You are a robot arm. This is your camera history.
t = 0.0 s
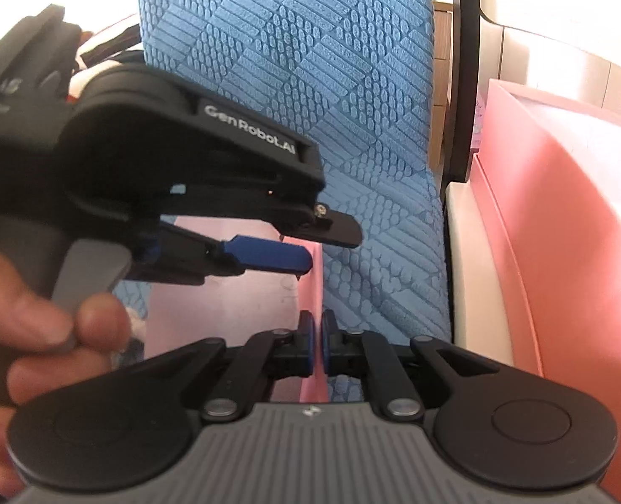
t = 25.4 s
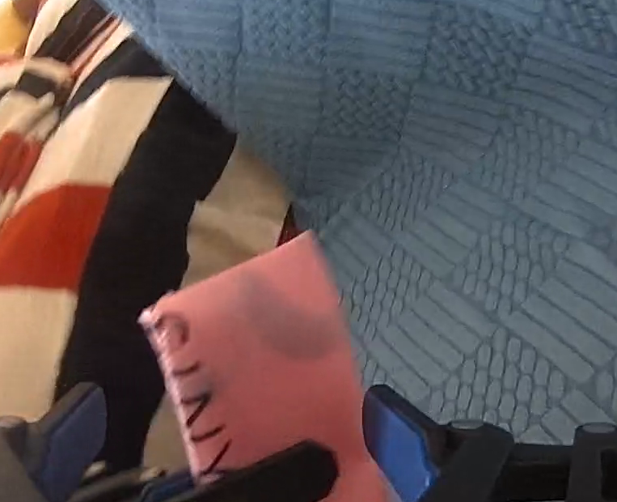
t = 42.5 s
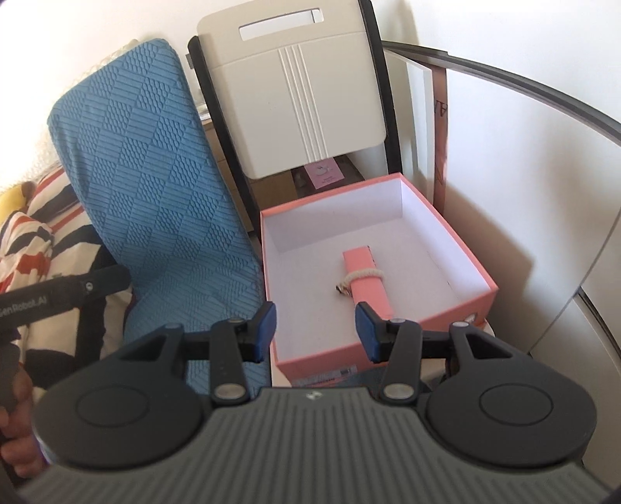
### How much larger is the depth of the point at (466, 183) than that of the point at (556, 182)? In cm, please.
Roughly 22.2 centimeters farther from the camera.

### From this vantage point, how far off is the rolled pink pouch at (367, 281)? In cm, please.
Around 49.9 centimeters.

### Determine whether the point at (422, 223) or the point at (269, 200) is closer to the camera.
the point at (422, 223)

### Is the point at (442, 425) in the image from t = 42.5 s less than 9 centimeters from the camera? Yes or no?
Yes

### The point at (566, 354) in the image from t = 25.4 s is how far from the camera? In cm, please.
It's about 26.7 centimeters away.

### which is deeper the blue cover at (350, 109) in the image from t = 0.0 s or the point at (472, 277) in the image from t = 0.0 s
I'd go with the blue cover at (350, 109) in the image from t = 0.0 s.

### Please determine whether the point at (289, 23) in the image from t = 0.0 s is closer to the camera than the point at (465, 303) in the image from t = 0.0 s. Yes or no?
No

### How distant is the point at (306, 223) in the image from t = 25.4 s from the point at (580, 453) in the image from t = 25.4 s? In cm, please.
Around 39.2 centimeters, point to point.

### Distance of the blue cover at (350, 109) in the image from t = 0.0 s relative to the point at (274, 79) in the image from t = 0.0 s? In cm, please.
roughly 9.5 centimeters

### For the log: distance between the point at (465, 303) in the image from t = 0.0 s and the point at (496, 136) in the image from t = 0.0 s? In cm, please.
approx 14.7 centimeters

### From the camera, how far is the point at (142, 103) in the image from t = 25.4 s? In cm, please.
Approximately 46.4 centimeters.

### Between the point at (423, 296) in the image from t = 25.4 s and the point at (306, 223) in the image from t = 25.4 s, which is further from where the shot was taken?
The more distant is the point at (306, 223) in the image from t = 25.4 s.

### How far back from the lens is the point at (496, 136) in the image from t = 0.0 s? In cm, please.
22.3 centimeters or so.

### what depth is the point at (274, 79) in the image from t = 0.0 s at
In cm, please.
The depth is 31.7 centimeters.

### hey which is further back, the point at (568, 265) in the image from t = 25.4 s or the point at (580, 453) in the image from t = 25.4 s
The point at (568, 265) in the image from t = 25.4 s, by depth.

